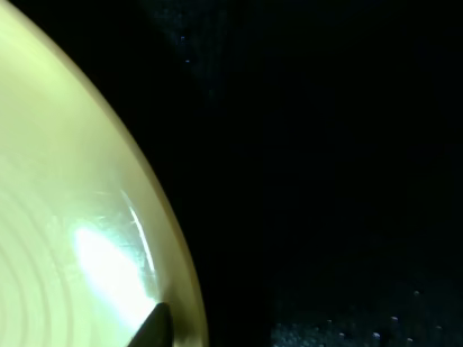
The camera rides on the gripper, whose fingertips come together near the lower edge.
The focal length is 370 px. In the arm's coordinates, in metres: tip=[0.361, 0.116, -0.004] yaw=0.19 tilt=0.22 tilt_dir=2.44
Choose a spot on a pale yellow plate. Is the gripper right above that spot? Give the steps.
Pale yellow plate: pixel (9, 254)
Where the gripper would land: (187, 334)
Error right in the image ≈ -0.049 m
Error up in the image ≈ 0.019 m
Image right, in the arm's axes = (cos(yaw), sin(yaw)) = (cos(0.19), sin(0.19)) = (0.982, 0.189)
Image up, in the arm's axes = (-sin(yaw), cos(yaw)) = (-0.189, 0.982)
Move = error right × image right + error up × image up = -0.049 × (0.982, 0.189) + 0.019 × (-0.189, 0.982) = (-0.052, 0.009) m
New position = tip + move = (0.361, 0.116) + (-0.052, 0.009) = (0.309, 0.125) m
Length of the move = √((-0.052)² + 0.009²) = 0.053 m
Lined up (within 0.02 m)? 0.053 ≥ 0.02, so no
